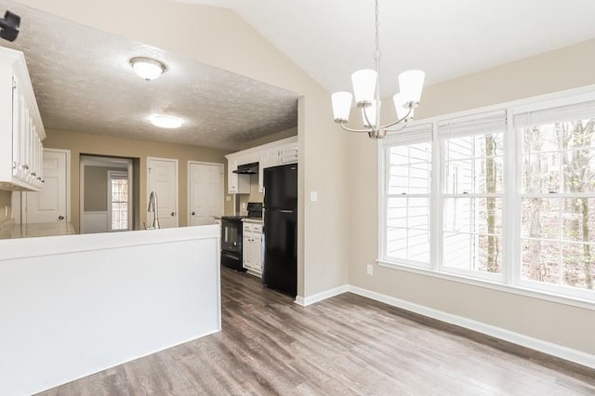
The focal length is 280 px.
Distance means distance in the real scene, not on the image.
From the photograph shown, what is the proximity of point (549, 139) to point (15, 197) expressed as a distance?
6.98 meters

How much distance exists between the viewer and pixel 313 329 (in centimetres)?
291

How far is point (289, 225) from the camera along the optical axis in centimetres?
380

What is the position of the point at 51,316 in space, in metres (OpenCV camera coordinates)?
(-1.78, 0.86, 2.05)

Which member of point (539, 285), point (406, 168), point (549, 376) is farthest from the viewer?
point (406, 168)

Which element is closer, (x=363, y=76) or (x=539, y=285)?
(x=363, y=76)

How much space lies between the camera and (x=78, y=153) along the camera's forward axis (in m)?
5.08

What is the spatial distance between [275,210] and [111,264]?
215 cm

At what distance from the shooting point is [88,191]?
7750 mm

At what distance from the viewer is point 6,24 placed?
1192 mm

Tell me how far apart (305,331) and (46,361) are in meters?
2.07

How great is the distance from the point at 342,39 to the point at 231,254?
13.3 ft

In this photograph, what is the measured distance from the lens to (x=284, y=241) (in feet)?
12.8

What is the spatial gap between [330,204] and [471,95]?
2.00 meters

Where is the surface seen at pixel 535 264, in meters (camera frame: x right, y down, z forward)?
(2.21, 0.62, 2.63)

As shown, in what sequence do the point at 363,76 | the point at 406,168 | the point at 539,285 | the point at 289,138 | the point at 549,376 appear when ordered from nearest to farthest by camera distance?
1. the point at 363,76
2. the point at 549,376
3. the point at 539,285
4. the point at 406,168
5. the point at 289,138

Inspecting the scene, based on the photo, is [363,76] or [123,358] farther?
[123,358]

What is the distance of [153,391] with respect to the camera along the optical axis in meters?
1.98

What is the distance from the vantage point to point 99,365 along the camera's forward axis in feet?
7.30

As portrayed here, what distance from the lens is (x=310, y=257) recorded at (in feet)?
11.9

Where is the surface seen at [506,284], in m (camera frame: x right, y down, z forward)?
(2.00, 0.83, 2.72)

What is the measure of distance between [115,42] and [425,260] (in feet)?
12.4

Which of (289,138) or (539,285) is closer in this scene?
(539,285)
